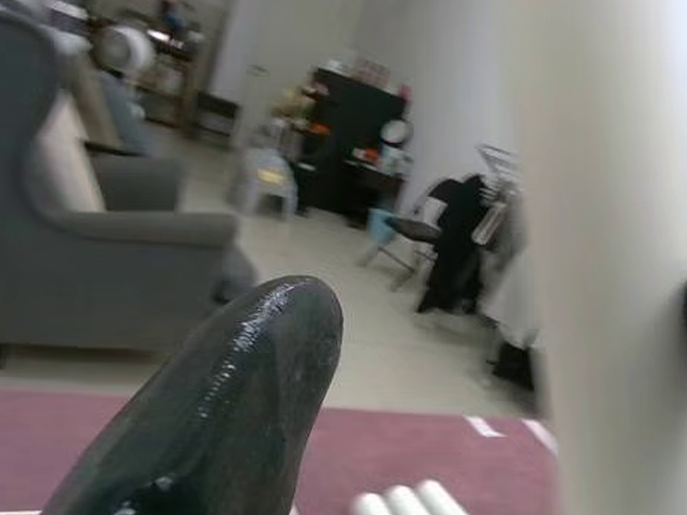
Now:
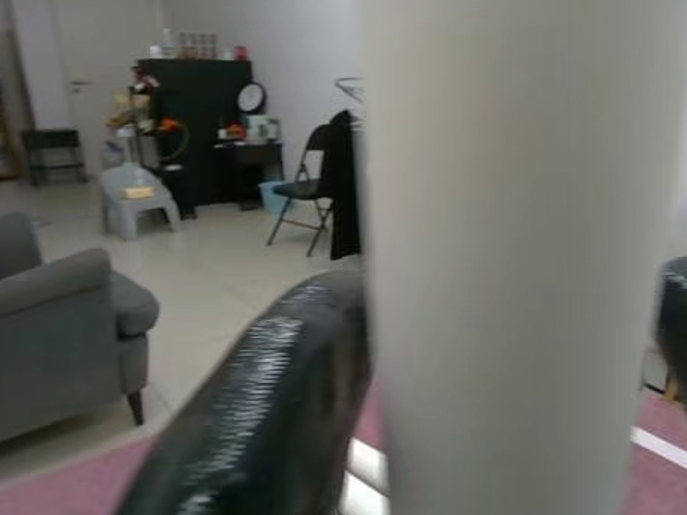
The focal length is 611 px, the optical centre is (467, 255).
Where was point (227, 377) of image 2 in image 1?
on the gripper
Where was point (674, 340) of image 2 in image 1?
on the gripper
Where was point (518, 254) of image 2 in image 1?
out of view
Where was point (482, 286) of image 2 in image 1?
out of view
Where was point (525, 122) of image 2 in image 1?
out of view
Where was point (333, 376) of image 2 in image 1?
on the gripper
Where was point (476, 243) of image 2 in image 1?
out of view
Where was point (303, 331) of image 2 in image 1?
on the gripper
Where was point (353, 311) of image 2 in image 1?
on the gripper
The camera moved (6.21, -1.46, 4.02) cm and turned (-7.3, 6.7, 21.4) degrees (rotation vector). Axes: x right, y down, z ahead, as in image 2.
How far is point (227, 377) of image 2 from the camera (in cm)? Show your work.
Match in image 1: it moves with the camera, so can't triangulate
Depth ≈ 6.5 cm
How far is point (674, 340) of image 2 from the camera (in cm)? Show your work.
Match in image 1: it moves with the camera, so can't triangulate
Depth ≈ 8.4 cm
